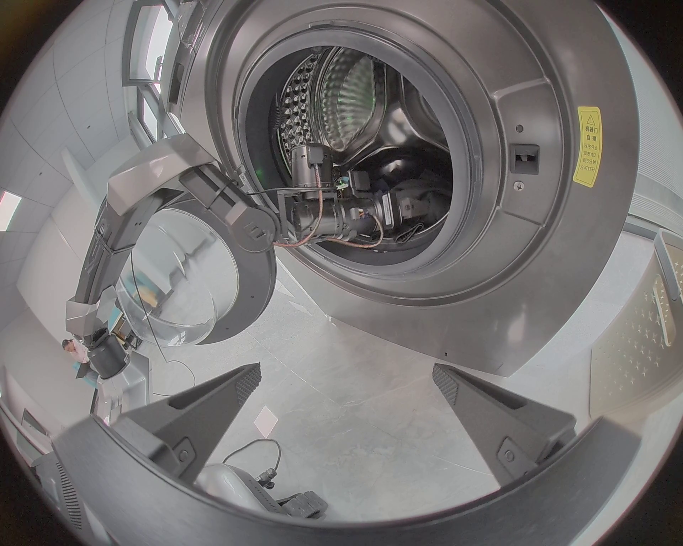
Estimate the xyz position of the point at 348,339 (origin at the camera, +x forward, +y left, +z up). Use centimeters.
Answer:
(58.7, -1.6, -21.9)

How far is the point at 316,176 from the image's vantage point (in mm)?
216

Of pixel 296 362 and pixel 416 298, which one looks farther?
pixel 296 362

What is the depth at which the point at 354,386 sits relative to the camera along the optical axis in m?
0.467

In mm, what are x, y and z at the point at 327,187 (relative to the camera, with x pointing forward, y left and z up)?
(224, 20, 109)

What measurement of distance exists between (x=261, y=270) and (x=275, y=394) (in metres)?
0.449

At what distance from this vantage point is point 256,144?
228 millimetres

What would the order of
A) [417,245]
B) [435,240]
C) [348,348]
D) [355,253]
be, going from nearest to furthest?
[435,240], [417,245], [355,253], [348,348]

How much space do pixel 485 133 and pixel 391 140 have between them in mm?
338

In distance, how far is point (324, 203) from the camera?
0.761ft

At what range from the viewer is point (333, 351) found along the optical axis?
57.7cm

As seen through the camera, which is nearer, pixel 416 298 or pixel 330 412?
pixel 416 298

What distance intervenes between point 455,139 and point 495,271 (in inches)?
5.43

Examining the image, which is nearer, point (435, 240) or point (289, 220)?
point (435, 240)

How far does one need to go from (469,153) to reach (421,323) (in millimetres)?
292

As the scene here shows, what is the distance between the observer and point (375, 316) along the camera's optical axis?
1.400 feet

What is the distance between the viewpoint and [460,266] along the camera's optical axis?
0.190 metres

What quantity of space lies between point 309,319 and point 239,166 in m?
0.584

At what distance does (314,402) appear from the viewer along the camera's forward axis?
0.472 meters

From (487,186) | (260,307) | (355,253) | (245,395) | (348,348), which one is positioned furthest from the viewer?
(348,348)

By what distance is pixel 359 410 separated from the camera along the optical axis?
0.414 m

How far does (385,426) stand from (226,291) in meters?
0.488

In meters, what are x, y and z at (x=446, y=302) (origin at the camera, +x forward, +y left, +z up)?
(0.246, -0.150, -0.043)
